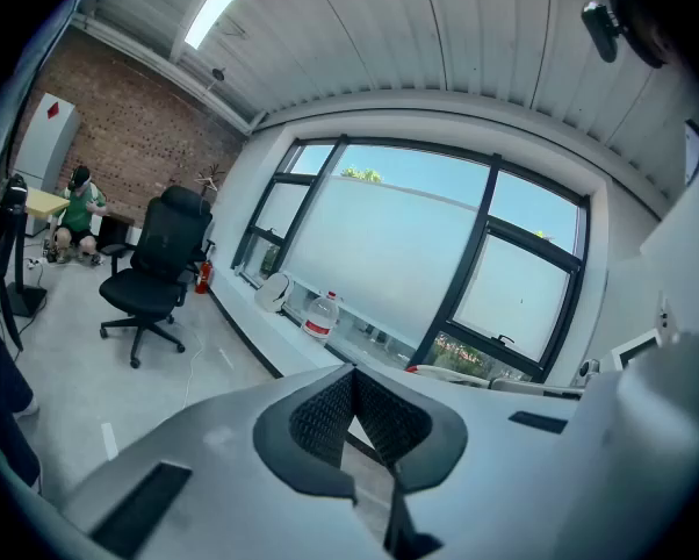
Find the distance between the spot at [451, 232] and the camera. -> Roughly 49.5 inches.
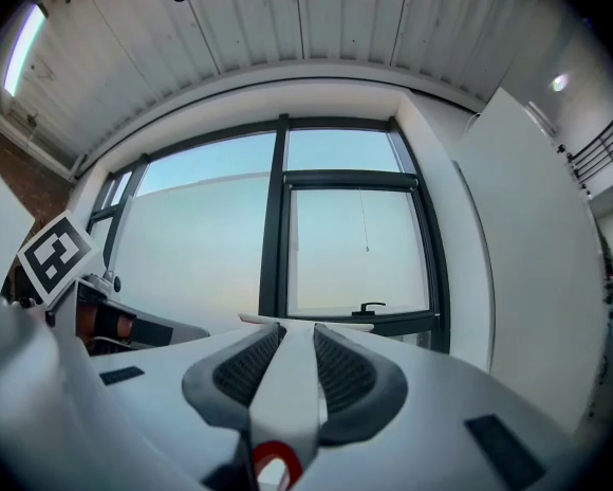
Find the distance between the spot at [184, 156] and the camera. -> Roughly 48.1 inches.
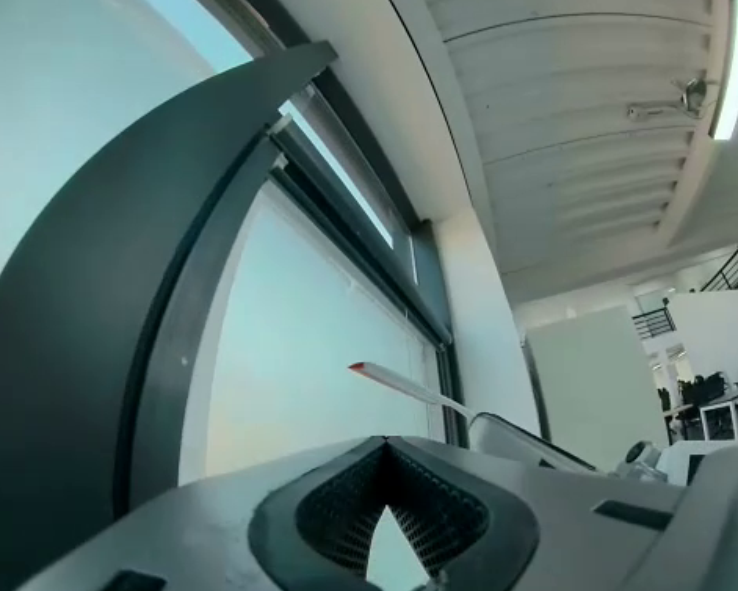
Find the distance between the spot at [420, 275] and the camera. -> Roughly 44.0 inches.
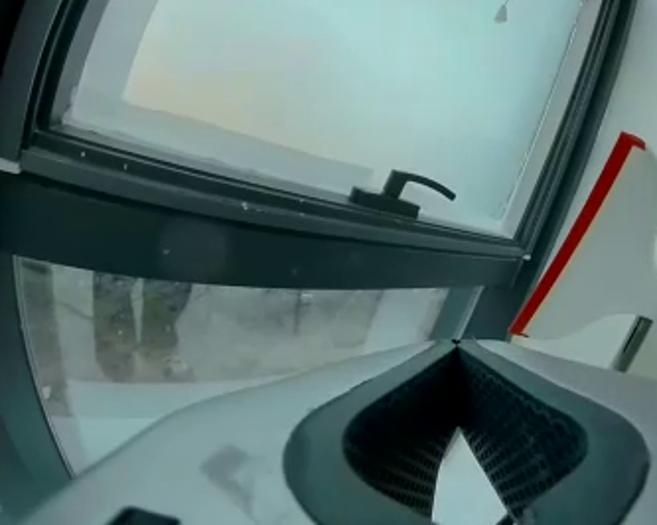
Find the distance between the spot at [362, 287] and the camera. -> Roughly 16.5 inches.
